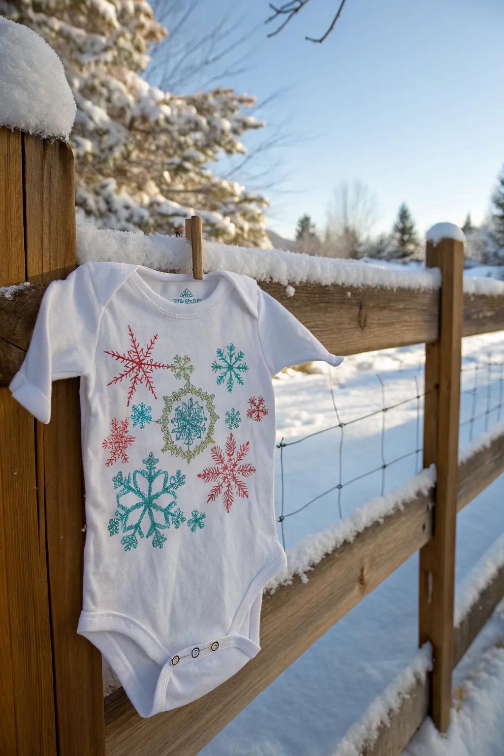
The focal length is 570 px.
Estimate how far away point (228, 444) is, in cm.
58.5
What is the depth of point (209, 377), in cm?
56.3
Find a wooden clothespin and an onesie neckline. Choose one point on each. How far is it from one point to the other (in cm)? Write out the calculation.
Wooden clothespin: at (196, 243), depth ≈ 55.1 cm
Onesie neckline: at (182, 280), depth ≈ 54.7 cm
Offset in the image plane ≈ 3.8 cm
Depth offset = 55.1 − 54.7 = 0.4 cm
Straight-line distance = √(offset in the image plane² + depth offset²) = √(3.8² + 0.4²) = 3.8 cm
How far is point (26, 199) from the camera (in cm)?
44.7
